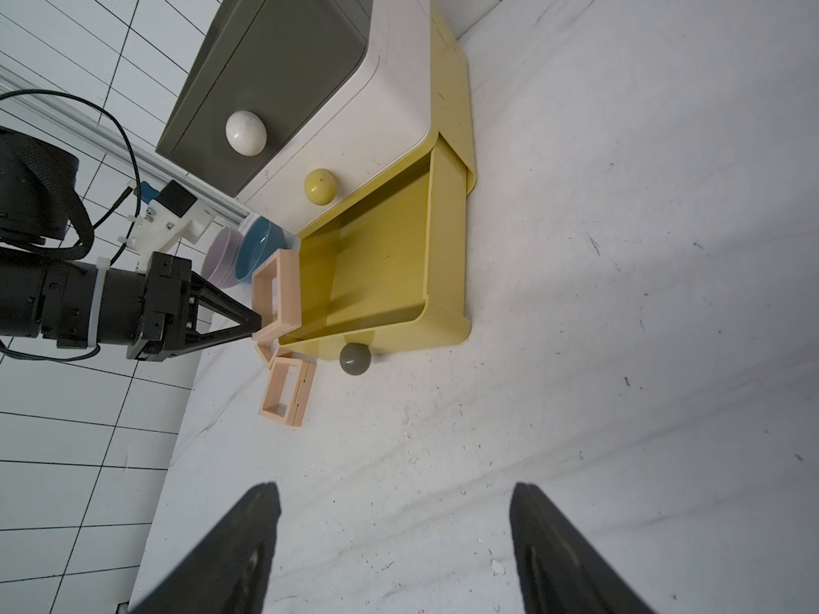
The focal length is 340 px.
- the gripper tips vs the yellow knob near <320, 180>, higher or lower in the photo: Lower.
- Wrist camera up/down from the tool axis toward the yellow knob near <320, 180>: Up.
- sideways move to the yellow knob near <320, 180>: Left by 0.066 m.
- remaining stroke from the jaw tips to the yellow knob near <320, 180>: 0.244 m.
